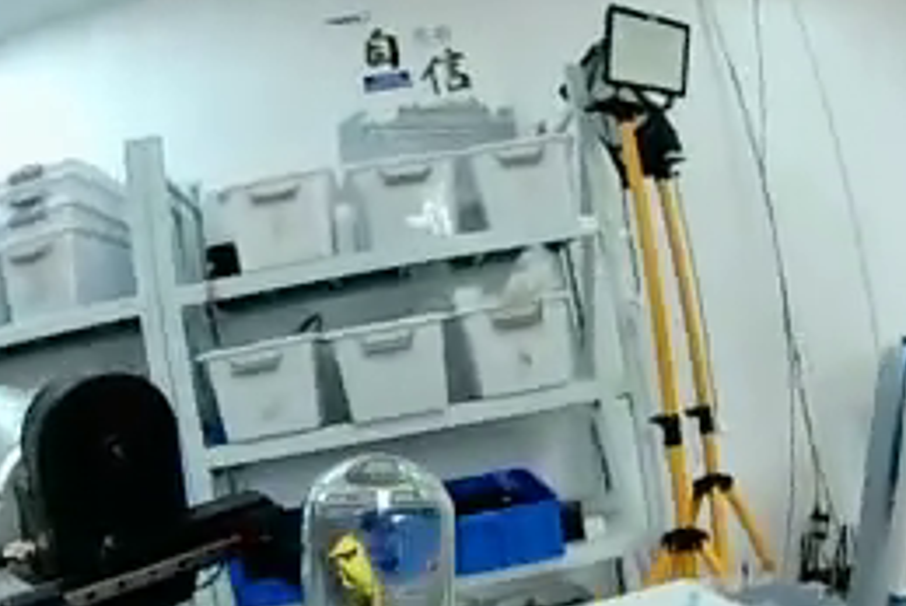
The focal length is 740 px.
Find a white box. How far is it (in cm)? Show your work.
Position in the image: (390, 362)
Opposite edges: (340, 377), (447, 359)
Span in the image = √((447 − 340)² + (377 − 359)²) = 109 px
True span ≈ 26.0 cm
Distance = focal length × true span / span in the image = 740 × 26.0 / 109 = 176.5 cm
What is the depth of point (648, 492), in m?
1.857
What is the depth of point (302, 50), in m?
2.370
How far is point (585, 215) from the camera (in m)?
1.858
